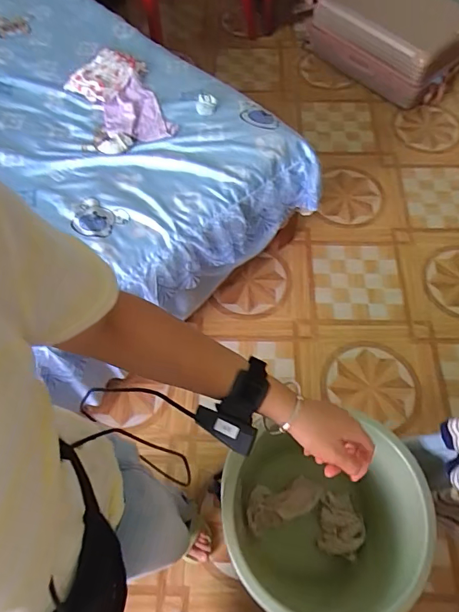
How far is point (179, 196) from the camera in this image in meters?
1.209

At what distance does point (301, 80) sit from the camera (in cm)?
235.3

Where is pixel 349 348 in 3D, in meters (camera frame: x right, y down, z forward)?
(0.430, 0.152, 1.536)

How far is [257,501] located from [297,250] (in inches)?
42.24

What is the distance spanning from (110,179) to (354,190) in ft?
3.632

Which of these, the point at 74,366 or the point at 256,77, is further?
the point at 256,77

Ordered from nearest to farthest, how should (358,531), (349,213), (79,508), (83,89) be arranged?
(79,508) → (358,531) → (83,89) → (349,213)

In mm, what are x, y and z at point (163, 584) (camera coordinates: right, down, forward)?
(-188, 788, 1220)

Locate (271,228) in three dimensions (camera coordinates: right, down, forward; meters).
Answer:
(0.140, -0.259, 1.429)

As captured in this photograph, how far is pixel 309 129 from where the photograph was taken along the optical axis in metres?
2.182

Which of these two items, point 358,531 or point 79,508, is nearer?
point 79,508

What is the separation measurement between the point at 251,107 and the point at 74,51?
0.705 m

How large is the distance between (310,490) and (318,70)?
87.03 inches

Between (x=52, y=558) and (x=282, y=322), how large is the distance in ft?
4.238

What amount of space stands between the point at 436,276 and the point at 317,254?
474 mm

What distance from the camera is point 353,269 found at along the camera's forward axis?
1698 millimetres

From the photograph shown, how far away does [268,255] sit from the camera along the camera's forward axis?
1.740 m

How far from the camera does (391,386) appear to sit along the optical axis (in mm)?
1481

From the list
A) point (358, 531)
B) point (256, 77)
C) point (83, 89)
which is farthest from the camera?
point (256, 77)

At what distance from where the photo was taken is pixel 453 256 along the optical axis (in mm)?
1723

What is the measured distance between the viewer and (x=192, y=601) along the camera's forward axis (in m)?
1.201

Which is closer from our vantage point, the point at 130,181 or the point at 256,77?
the point at 130,181

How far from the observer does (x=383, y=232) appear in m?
1.782
